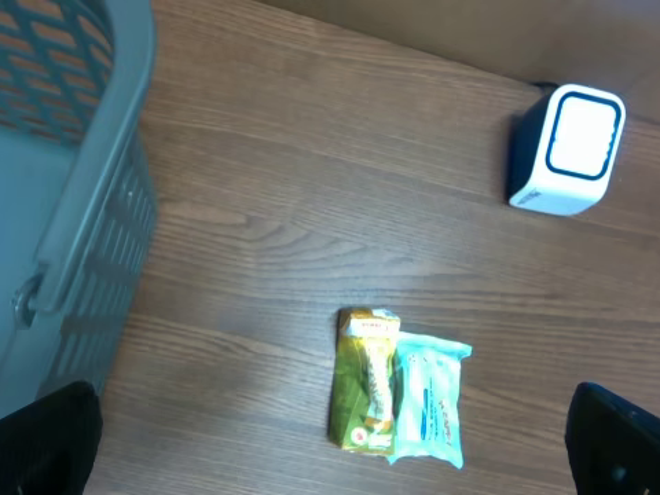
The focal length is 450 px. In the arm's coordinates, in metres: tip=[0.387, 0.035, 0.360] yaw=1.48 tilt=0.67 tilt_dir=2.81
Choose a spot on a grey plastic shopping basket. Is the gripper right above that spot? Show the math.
Grey plastic shopping basket: at (19, 206)
Where the gripper would land: (256, 350)
Error right in the image ≈ -0.230 m
Error up in the image ≈ 0.133 m
Image right, in the arm's axes = (cos(yaw), sin(yaw)) = (cos(1.48), sin(1.48)) = (0.091, 0.996)
Image up, in the arm's axes = (-sin(yaw), cos(yaw)) = (-0.996, 0.091)
Move = error right × image right + error up × image up = -0.230 × (0.091, 0.996) + 0.133 × (-0.996, 0.091) = (-0.153, -0.217) m
New position = tip + move = (0.387, 0.035) + (-0.153, -0.217) = (0.234, -0.182) m
Distance to move = √((-0.153)² + (-0.217)²) = 0.266 m
Lined up (within 0.02 m)? 0.266 ≥ 0.02, so no
